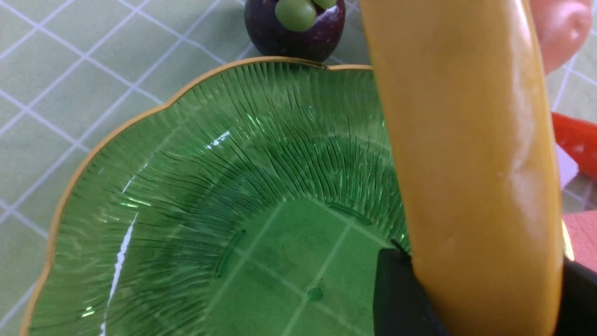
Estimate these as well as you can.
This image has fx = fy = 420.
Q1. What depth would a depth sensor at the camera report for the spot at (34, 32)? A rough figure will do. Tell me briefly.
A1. That's 28 centimeters.

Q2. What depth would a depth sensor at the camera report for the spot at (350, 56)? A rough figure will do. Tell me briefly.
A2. That's 30 centimeters.

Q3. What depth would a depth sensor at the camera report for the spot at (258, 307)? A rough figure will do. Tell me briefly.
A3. That's 22 centimeters.

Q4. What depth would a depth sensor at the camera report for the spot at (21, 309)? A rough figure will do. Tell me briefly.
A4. That's 21 centimeters.

